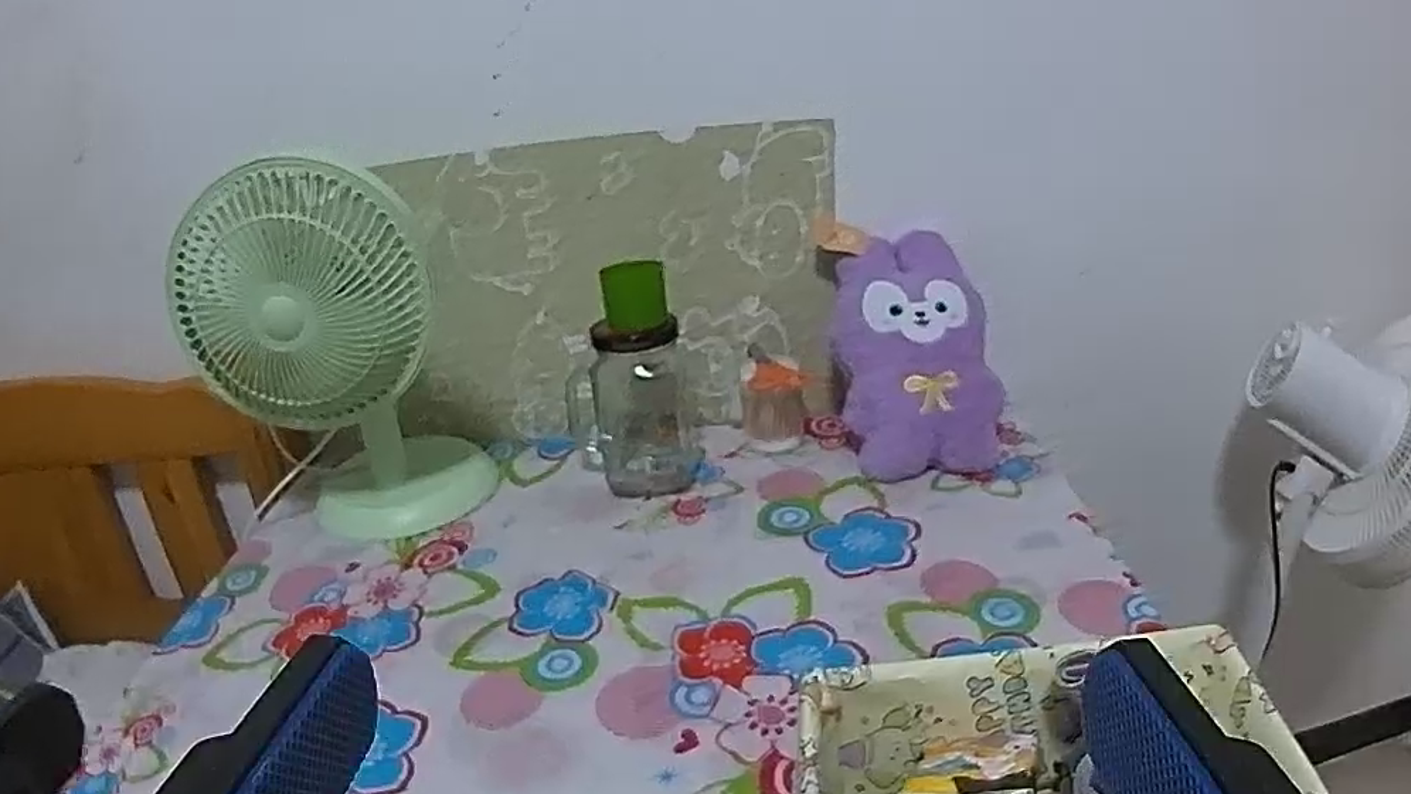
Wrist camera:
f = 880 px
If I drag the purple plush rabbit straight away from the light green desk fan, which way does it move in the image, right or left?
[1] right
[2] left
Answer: [1]
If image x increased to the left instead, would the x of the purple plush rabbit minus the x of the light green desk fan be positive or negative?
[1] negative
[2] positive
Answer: [1]
